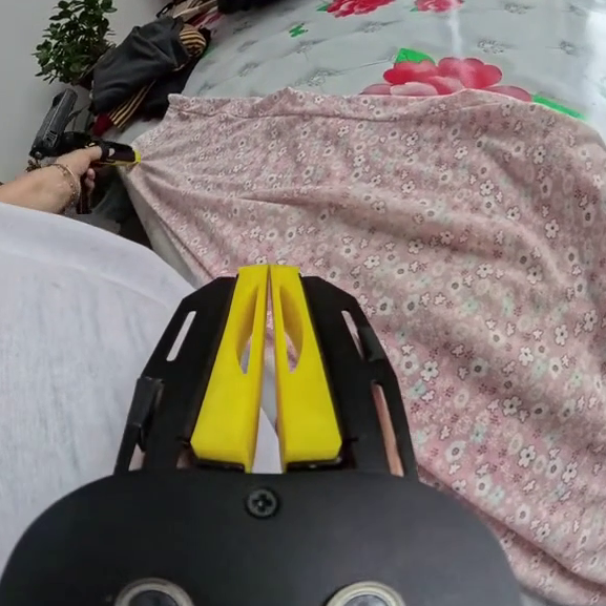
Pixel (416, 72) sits 10.0 in from the camera.
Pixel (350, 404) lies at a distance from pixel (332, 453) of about 0.5 in.
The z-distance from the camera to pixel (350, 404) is 2.8 in.
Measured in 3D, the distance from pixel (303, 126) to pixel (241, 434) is 12.0 in.
